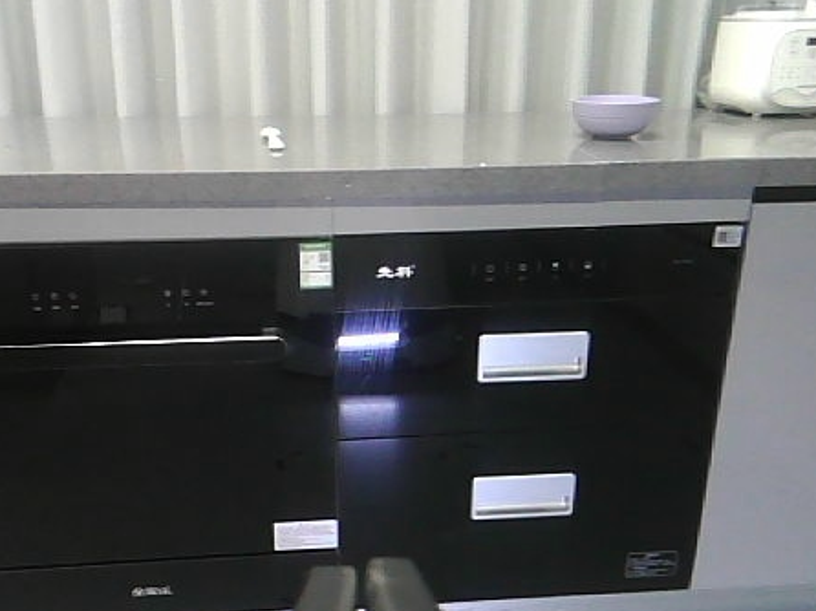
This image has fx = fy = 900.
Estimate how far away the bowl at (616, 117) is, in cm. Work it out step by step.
Physical size ≈ 11.6 cm
Opposite edges: (575, 117), (654, 117)
Size in the image = 654 - 575 = 79 px
Distance from the camera = focal length × physical size / size in the image = 900 × 11.6 / 79 = 132.2 cm
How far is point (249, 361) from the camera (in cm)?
128.4
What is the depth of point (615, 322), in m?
1.327
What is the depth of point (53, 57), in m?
1.717
